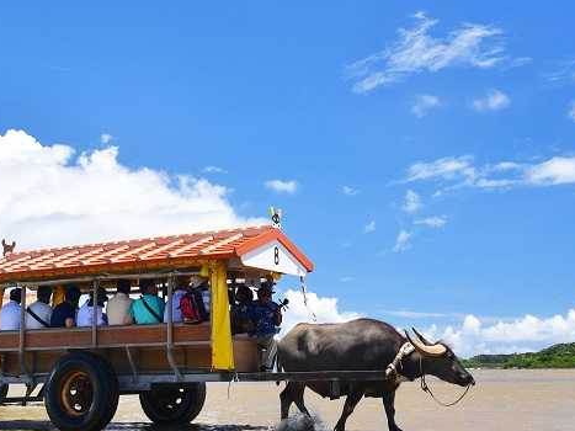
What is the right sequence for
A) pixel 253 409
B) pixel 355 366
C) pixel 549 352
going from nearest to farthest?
1. pixel 355 366
2. pixel 253 409
3. pixel 549 352

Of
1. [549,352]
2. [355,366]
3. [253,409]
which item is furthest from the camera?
[549,352]

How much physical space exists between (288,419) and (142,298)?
2674 mm

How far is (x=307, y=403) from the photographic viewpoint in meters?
23.3

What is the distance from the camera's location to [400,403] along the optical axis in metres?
22.5

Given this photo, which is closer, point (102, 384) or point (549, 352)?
point (102, 384)

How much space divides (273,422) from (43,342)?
411cm

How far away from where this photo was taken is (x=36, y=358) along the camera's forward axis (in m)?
14.8

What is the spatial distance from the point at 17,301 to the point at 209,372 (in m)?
3.61

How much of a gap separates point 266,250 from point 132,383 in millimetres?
2706

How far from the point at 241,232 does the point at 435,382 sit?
26582mm

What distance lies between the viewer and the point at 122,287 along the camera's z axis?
14.5 m

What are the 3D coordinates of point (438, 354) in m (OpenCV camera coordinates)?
(2.07, 1.90, 13.63)

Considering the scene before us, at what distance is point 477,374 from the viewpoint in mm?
56316

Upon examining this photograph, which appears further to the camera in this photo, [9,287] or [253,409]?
[253,409]

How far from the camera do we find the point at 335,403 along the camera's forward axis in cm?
2389

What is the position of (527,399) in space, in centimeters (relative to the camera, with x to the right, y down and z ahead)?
(585, 449, 2437)

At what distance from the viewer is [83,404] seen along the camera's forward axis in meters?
14.4

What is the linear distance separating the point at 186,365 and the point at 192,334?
1.72 feet

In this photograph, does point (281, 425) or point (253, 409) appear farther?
point (253, 409)

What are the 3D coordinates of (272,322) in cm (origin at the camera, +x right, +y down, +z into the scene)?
(-22, 154, 1429)

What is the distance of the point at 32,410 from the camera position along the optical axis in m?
19.8

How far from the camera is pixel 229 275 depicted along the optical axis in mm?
14253
